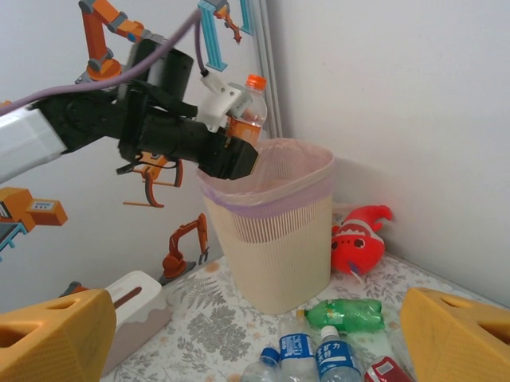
To reach the orange-capped bottle at (x=245, y=127) in this image, which way should the fish plush go vertically?
Answer: up
Judging by the photo, is the bin at (x=269, y=214) more to the left or more to the right than the fish plush?
Answer: left
Compared with the orange-capped bottle at (x=245, y=127), is the yellow-capped green bottle at (x=351, y=316) on the right or the left in the picture?
Answer: right
Do you think the yellow-capped green bottle at (x=351, y=316) is narrow enough for the gripper fingers if they open to 1 inch? Answer yes or no.
Answer: no
Which direction on screen, down or up, brings the orange-capped bottle at (x=245, y=127) to the bin at (x=269, y=214)?
Answer: down
Is the fish plush positioned nearer to the camera than the orange-capped bottle at (x=245, y=127), or farther away from it? Answer with closer or farther.
Answer: farther
Moving the yellow-capped green bottle at (x=351, y=316) toward the orange-capped bottle at (x=245, y=127): up or down, as seen in the picture?
Answer: up
